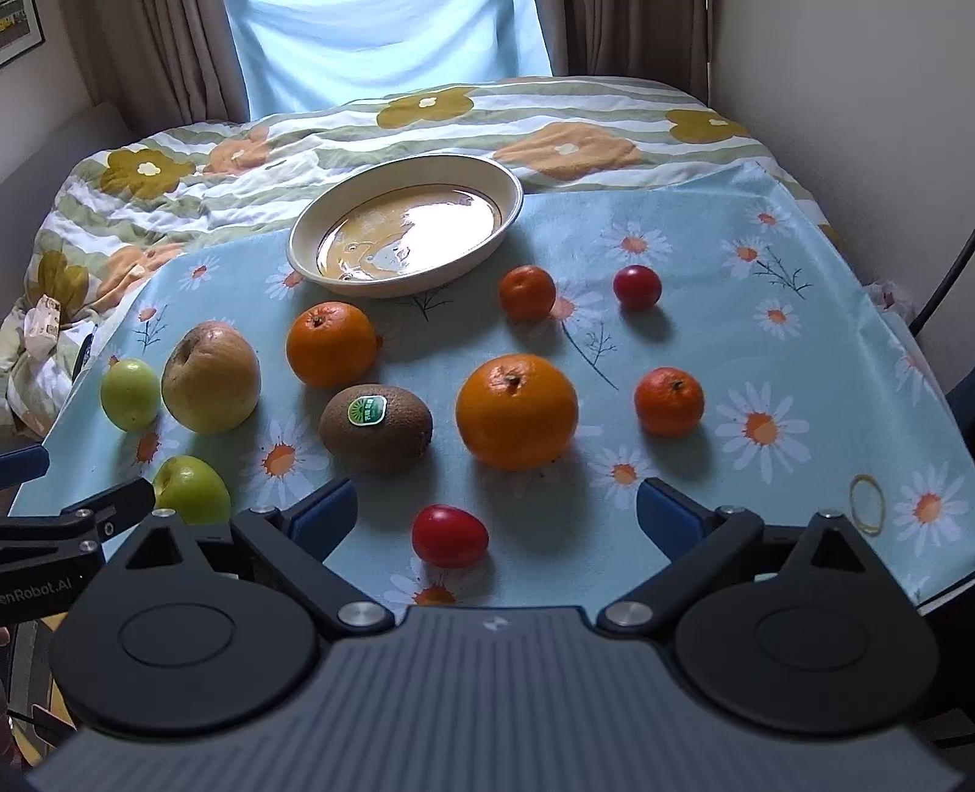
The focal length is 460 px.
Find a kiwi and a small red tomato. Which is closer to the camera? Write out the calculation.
Kiwi: pixel (373, 441), depth ≈ 22.0 cm
Small red tomato: pixel (448, 537), depth ≈ 19.5 cm
Depths: 19.5 < 22.0
Answer: small red tomato
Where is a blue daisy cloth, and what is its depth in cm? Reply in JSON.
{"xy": [821, 399], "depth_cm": 23.5}
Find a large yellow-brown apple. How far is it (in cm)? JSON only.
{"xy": [211, 375], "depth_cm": 23.2}
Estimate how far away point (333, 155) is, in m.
0.938
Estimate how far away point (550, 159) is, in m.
0.789
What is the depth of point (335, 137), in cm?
99.4
